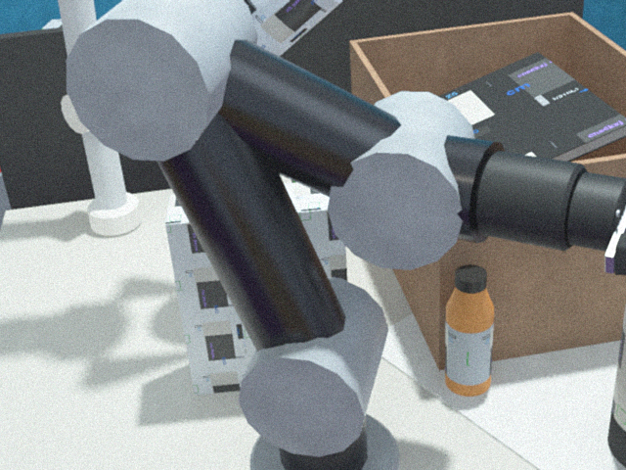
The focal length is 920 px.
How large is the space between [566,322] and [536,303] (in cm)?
4.7

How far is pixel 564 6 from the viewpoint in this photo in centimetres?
138.3

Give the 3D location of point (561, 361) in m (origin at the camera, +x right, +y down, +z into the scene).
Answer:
(0.258, 0.132, 0.964)

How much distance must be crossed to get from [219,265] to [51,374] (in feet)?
1.288

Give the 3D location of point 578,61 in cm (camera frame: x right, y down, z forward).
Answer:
(34.6, -22.6, 120.9)

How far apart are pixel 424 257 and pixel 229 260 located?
14.8cm

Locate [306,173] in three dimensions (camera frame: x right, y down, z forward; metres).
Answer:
(-0.005, -0.045, 0.685)

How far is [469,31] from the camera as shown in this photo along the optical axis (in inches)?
47.32

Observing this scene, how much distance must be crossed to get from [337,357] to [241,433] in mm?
235

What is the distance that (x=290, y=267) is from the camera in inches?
27.47

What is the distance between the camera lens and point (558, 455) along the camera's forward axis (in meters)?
0.853

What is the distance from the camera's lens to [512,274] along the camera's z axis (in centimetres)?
91.7

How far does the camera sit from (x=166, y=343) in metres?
1.037

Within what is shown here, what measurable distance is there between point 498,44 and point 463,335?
48.8 centimetres

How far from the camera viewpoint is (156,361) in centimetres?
101.0

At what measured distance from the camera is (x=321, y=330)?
2.372 ft

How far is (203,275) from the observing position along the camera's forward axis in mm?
882
